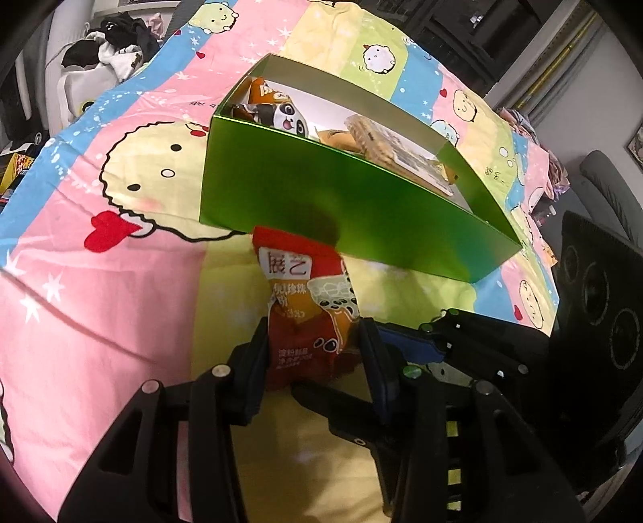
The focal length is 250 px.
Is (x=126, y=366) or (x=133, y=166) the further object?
(x=133, y=166)

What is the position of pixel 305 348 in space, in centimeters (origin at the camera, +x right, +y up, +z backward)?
(-0.7, -3.7, -10.1)

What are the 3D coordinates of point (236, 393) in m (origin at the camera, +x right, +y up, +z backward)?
(-0.028, -0.042, -0.069)

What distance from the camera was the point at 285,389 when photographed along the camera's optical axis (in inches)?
4.23

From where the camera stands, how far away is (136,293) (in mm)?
91

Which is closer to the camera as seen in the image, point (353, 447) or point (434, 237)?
point (353, 447)

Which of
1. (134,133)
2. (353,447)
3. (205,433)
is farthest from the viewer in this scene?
(134,133)

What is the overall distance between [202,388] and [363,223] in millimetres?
117

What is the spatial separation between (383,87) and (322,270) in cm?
46.1

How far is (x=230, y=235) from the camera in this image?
0.14 meters

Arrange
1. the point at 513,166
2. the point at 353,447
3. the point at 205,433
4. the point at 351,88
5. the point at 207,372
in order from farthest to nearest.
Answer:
the point at 513,166
the point at 351,88
the point at 353,447
the point at 207,372
the point at 205,433

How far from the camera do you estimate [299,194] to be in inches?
4.65

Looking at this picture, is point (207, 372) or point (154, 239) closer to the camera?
point (207, 372)

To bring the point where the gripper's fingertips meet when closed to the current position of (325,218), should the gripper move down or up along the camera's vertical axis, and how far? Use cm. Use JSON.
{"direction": "up", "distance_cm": 5.9}

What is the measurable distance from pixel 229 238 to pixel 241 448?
0.368 feet

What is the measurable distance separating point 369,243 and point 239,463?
5.74 inches

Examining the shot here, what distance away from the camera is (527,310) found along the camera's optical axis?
0.913 ft

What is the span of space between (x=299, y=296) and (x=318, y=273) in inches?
0.72

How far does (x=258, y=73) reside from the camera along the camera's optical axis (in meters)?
0.18

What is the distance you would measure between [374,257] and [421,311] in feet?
0.19

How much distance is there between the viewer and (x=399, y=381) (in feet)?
0.24

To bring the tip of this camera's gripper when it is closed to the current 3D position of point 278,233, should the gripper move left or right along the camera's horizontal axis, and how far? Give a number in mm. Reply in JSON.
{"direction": "left", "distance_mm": 21}

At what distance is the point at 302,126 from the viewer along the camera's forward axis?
0.15m

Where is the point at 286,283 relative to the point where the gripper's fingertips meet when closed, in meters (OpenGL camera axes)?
(-0.017, 0.025, 0.016)

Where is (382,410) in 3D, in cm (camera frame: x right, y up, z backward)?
(2.0, -4.8, -6.8)

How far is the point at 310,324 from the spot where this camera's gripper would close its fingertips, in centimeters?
2.4

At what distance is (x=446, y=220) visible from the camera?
0.14 meters
